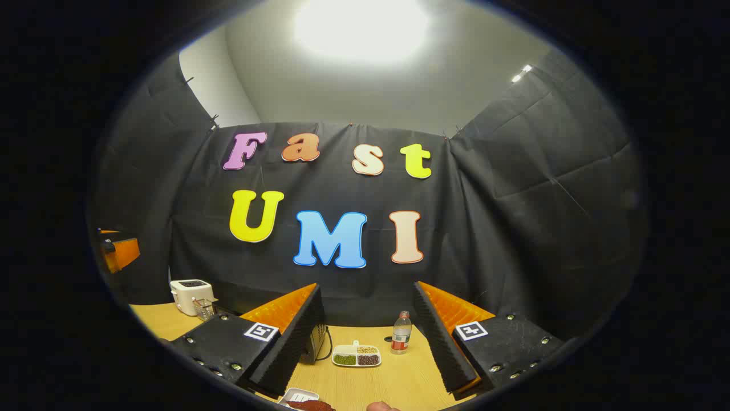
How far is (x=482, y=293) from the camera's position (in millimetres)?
665

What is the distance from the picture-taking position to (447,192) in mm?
1073

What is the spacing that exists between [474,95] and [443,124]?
77.3cm

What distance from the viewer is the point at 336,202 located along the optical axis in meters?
0.99

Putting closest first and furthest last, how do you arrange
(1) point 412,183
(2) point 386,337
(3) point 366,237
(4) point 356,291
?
(2) point 386,337 < (4) point 356,291 < (3) point 366,237 < (1) point 412,183

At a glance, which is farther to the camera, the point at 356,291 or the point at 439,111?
the point at 439,111

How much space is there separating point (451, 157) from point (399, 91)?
150.7 cm

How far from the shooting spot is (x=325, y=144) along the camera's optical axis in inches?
43.01

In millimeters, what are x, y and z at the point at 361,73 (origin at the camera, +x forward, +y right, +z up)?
(1642, -63, 1851)

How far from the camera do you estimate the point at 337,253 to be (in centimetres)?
90.4

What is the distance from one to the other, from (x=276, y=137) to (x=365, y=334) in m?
1.40

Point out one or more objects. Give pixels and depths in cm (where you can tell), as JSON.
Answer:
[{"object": "white plate", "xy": [297, 395]}, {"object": "divided snack tray", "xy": [356, 355]}, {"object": "bottle", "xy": [401, 333], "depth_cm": 46.6}, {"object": "oven", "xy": [316, 341]}, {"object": "white toaster", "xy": [191, 295]}]

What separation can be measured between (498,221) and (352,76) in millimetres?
2300

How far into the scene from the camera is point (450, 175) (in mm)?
1091

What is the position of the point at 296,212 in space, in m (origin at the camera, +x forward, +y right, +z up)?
(0.930, -0.379, -0.024)

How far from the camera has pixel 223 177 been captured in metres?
0.90

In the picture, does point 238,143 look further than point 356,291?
Yes

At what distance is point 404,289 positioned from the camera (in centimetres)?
85.2
